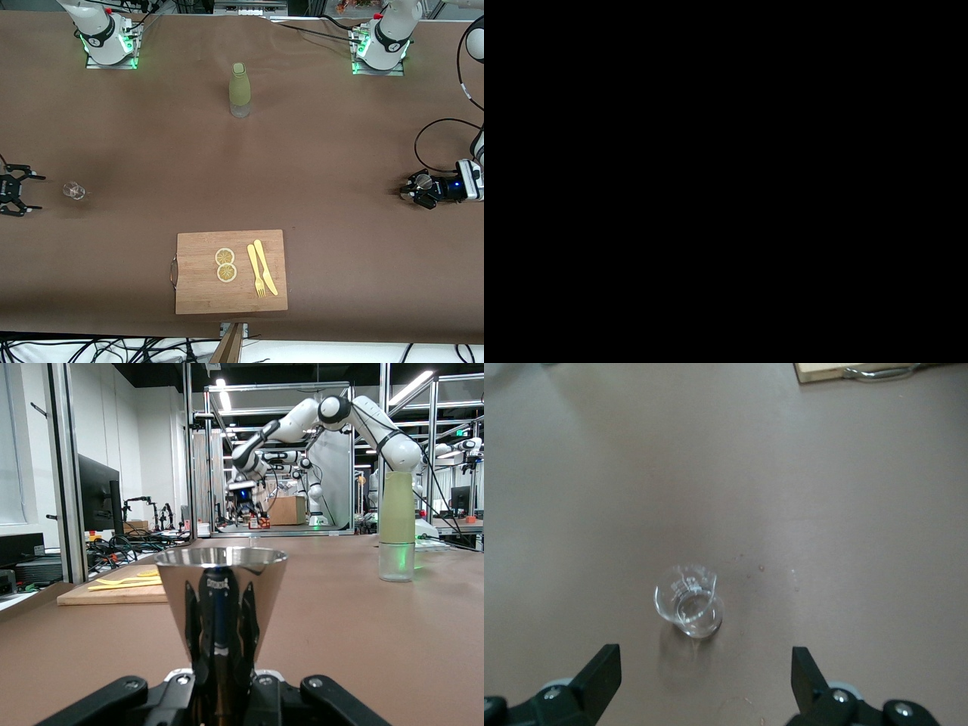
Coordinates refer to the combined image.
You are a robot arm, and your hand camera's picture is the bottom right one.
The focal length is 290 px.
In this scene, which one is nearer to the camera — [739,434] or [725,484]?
[725,484]

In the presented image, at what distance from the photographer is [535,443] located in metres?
0.439

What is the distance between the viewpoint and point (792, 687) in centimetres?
14.7

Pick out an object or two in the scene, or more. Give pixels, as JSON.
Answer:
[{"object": "beaker", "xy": [690, 609]}]

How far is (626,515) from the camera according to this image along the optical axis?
0.345 m

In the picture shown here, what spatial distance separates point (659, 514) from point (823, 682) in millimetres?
268

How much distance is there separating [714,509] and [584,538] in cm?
15.3

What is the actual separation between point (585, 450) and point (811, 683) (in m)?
0.426

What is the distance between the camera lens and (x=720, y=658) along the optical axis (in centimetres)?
25.1

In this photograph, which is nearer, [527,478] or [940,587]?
[940,587]

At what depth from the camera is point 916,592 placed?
0.845 feet

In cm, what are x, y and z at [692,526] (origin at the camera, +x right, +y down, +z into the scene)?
(-3.9, -2.2, 32.5)

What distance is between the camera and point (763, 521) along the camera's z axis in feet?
1.036

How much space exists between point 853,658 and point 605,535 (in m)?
0.281

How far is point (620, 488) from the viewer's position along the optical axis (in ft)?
1.209

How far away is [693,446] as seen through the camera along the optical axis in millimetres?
390

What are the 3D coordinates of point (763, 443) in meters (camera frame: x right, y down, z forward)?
(0.046, -0.131, 0.376)

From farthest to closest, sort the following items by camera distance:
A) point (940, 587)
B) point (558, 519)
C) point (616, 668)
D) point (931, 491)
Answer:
point (558, 519) > point (931, 491) > point (940, 587) > point (616, 668)
